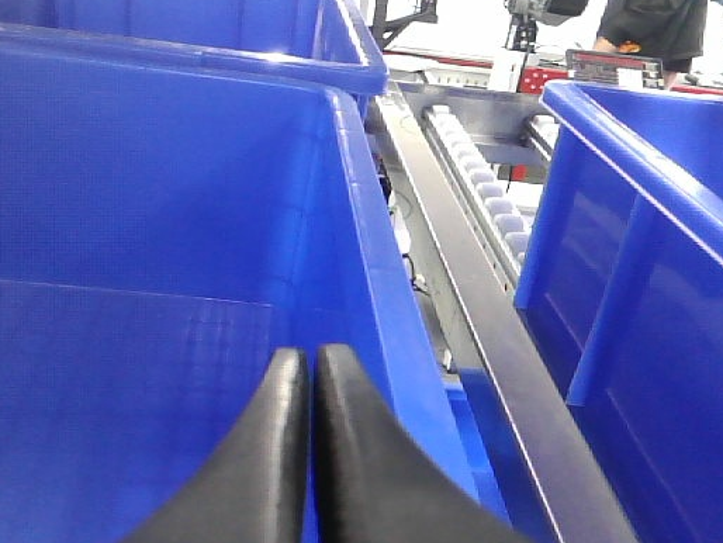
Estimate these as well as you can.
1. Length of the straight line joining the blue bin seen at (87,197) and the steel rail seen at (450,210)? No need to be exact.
About 303 mm
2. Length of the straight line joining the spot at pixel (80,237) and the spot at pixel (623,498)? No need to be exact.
About 353 mm
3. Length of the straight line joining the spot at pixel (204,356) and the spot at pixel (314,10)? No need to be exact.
About 575 mm
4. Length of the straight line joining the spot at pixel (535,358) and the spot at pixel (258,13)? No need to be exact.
About 600 mm
